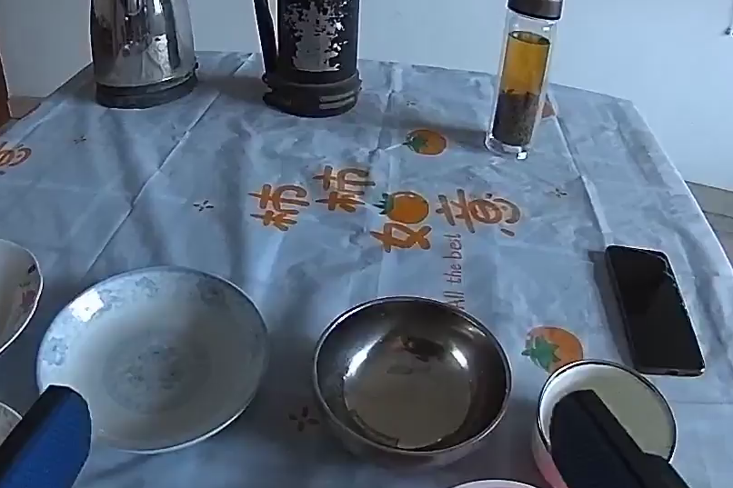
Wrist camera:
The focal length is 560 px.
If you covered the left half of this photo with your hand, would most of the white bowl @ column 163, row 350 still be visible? no
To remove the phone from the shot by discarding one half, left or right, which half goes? right
